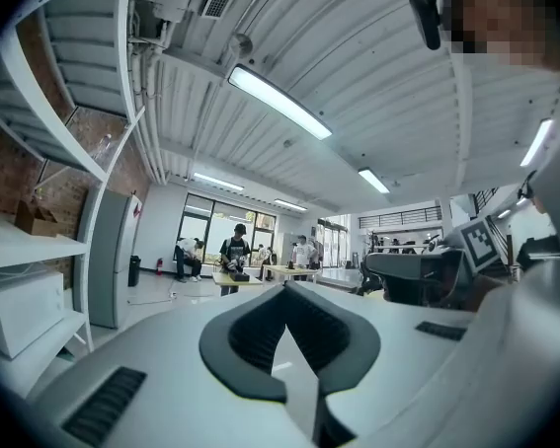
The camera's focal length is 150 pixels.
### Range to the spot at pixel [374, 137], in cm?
roughly 167.3 cm

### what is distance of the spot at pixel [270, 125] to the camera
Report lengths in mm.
roughly 1788 mm

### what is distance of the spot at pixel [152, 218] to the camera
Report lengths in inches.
roughly 123.0 in

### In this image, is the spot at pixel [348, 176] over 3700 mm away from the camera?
no

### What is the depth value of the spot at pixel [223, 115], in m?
roughly 1.639 m

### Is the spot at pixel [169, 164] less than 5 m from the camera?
yes

